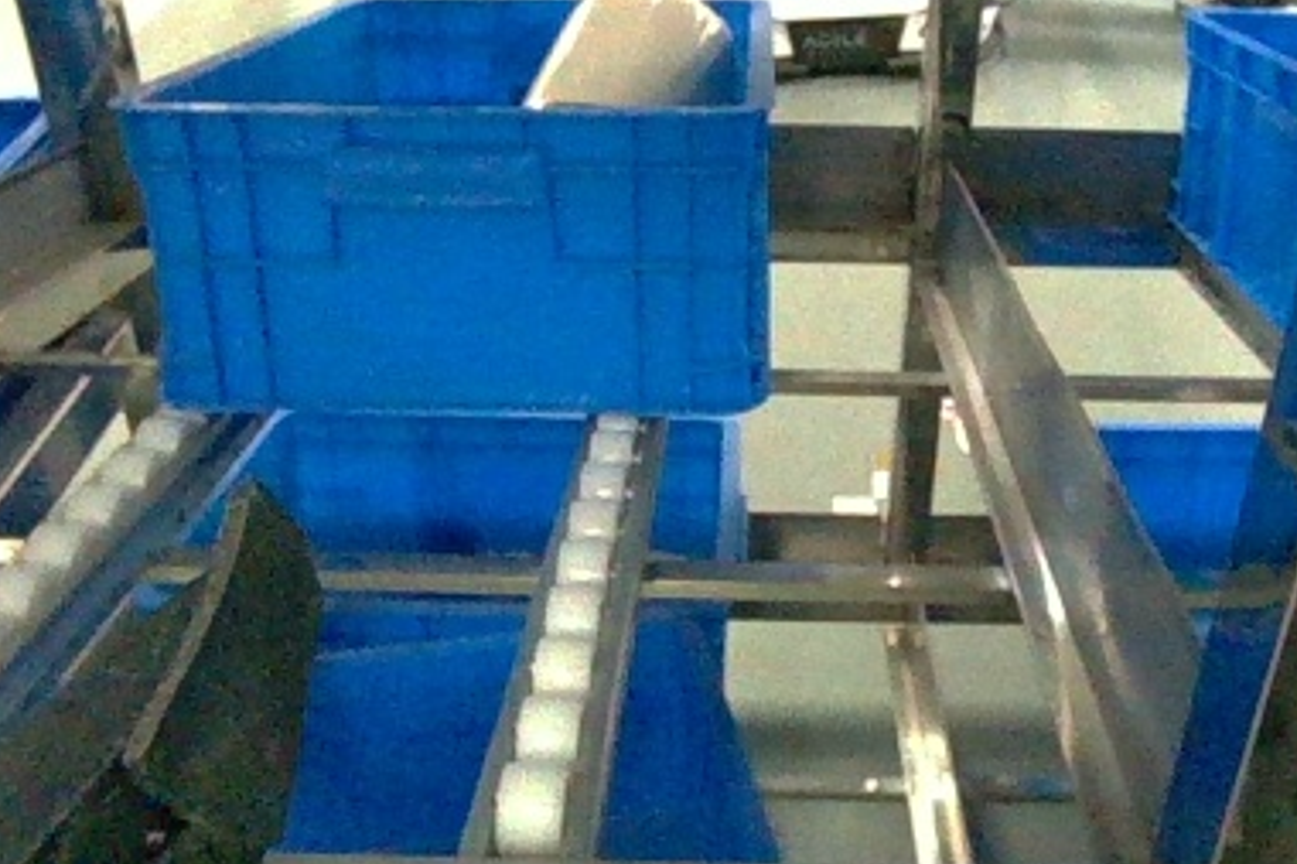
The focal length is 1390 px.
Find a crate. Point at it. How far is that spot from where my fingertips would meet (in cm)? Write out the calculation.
Where the fingertips would meet: pixel (903, 571), depth ≈ 10.0 cm
Crate: pixel (387, 240), depth ≈ 67.1 cm
Forward = object depth - fingertip depth = 67.1 - 10.0 = 57.1 cm
Right of the fingertips ≈ -20.0 cm
Down from the fingertips ≈ -3.1 cm
Total distance = sqrt(forward^2 + right^2 + down^2) = sqrt(57.1^2 + (-20.0)^2 + (-3.1)^2) = 60.6 cm
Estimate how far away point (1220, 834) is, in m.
0.374
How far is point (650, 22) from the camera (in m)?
0.941
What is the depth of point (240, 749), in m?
0.086
